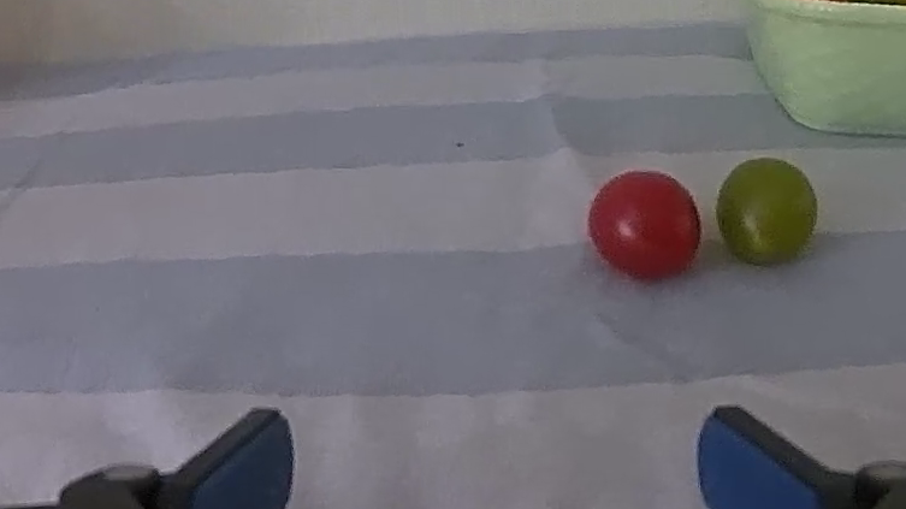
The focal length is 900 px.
Input: In normalised coordinates running from -1 at the left edge to +1 at the right edge, is the pale green bowl at pixel (844, 65)'s horizontal coordinate positive or negative?
Output: positive
Input: Which half, top or bottom, does the red tomato at pixel (643, 223) occupy after the frame is given a three-quarter turn anticlockwise?
Output: bottom
Input: Does the right half of the photo contain less or more of the red tomato at pixel (643, 223) than the left half?
Output: more
